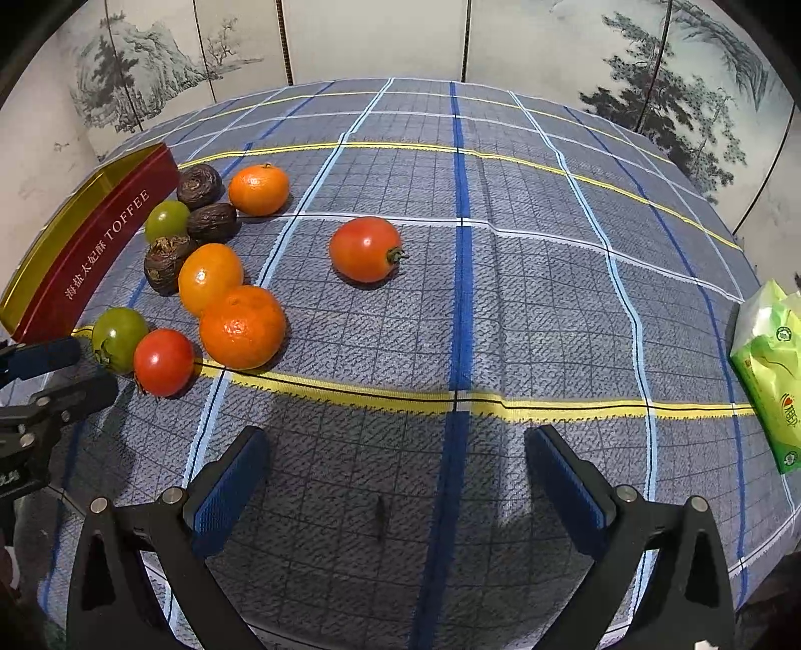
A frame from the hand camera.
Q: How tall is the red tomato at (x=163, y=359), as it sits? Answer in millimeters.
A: 26
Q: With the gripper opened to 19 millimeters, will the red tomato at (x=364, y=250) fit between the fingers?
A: no
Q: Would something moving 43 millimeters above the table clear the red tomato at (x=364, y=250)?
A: yes
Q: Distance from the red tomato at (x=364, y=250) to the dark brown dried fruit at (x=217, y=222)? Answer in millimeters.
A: 106
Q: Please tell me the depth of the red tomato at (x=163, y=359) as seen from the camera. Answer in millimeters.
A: 107
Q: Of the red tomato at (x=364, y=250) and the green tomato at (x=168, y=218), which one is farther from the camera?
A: green tomato
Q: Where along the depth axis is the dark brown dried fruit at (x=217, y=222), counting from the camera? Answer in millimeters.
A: 157
